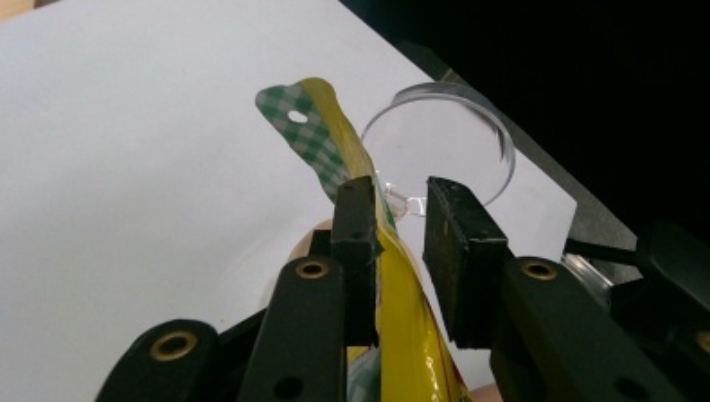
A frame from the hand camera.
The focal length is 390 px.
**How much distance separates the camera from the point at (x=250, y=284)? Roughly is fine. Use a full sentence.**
From the lens, the point at (x=250, y=284) is about 0.28 m away.

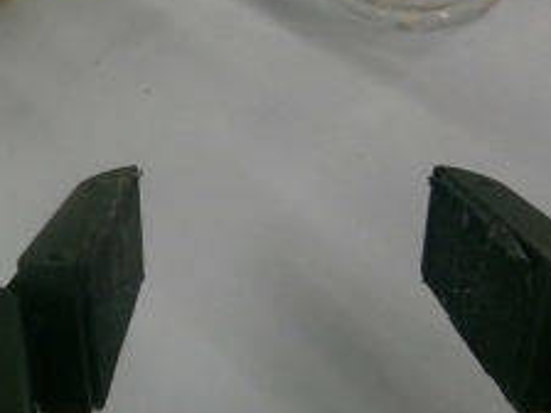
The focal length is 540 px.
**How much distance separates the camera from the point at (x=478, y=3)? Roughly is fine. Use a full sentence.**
From the lens, the point at (x=478, y=3) is about 0.21 m away.

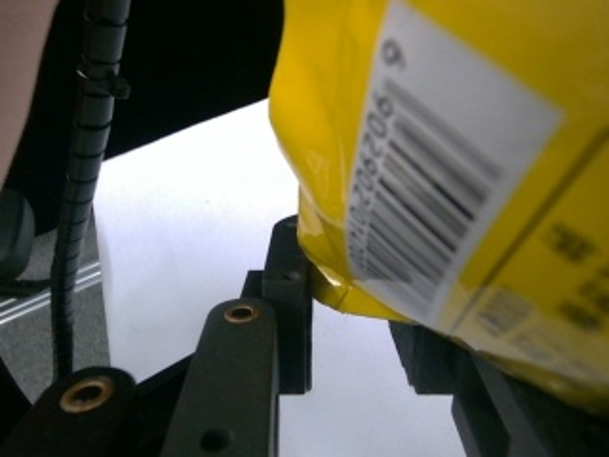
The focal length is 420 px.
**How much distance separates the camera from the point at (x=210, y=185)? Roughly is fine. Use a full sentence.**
From the lens, the point at (x=210, y=185) is about 0.33 m away.

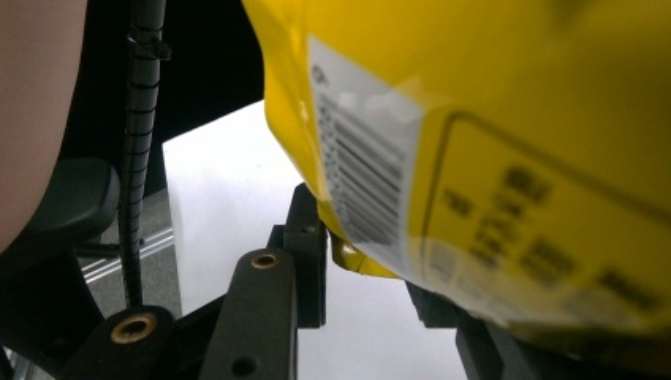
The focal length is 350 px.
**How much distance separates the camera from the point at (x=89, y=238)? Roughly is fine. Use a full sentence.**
From the lens, the point at (x=89, y=238) is about 0.23 m away.

